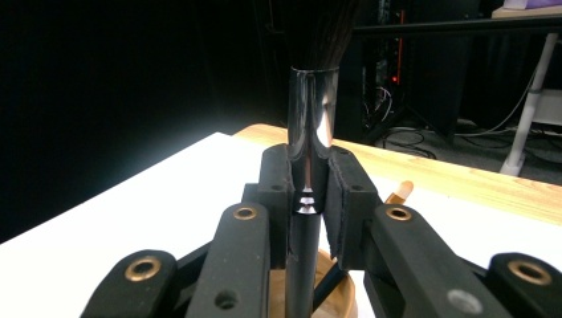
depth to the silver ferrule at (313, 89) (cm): 8.1
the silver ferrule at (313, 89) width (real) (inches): 0.5
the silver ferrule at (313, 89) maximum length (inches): 1.7
